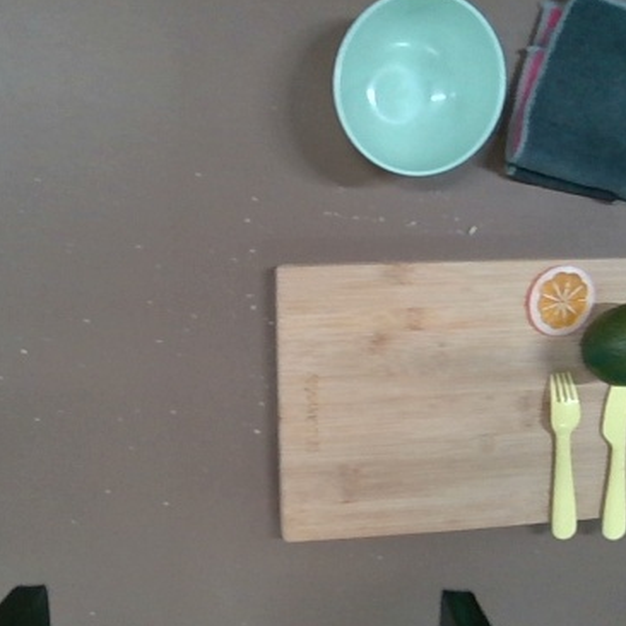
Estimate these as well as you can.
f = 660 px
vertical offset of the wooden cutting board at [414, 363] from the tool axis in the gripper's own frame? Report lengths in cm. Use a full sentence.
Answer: The TCP, moving up or down in the tool frame to center on the wooden cutting board at [414, 363], needs to go 1.7 cm up.
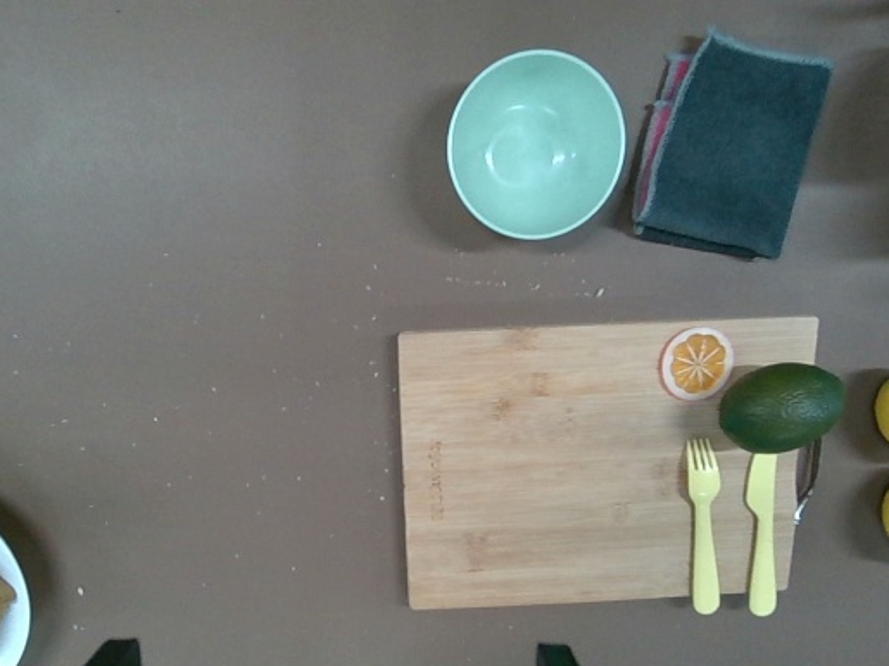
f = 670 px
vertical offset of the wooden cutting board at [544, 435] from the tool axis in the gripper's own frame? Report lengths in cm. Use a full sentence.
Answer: The TCP, moving up or down in the tool frame to center on the wooden cutting board at [544, 435], needs to go 0.2 cm up.
